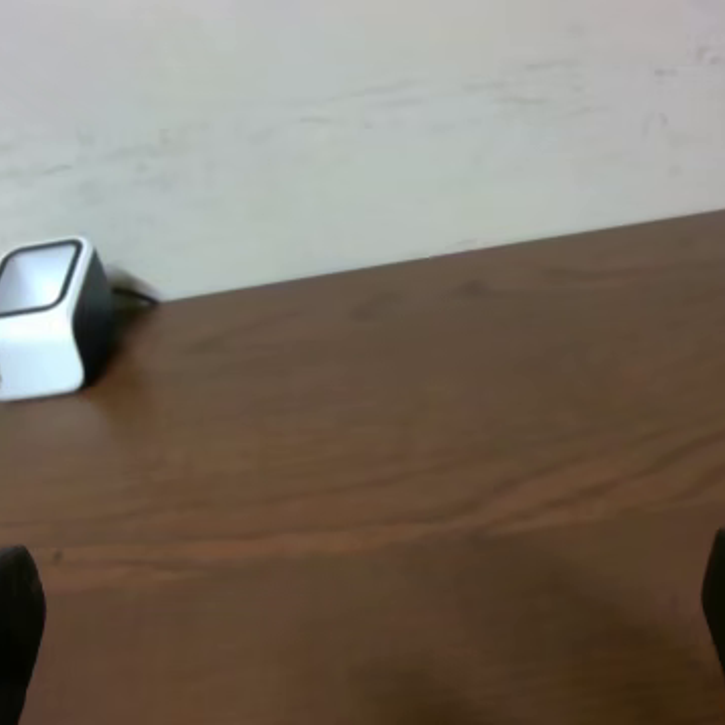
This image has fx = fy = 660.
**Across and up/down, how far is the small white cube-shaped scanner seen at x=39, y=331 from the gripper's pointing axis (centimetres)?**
left by 23.5 centimetres and down by 10.6 centimetres

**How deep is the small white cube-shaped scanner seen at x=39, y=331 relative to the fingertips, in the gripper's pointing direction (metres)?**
about 0.365 metres

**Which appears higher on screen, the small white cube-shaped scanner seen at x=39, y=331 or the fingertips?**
the small white cube-shaped scanner seen at x=39, y=331

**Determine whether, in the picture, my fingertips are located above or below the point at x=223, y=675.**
above

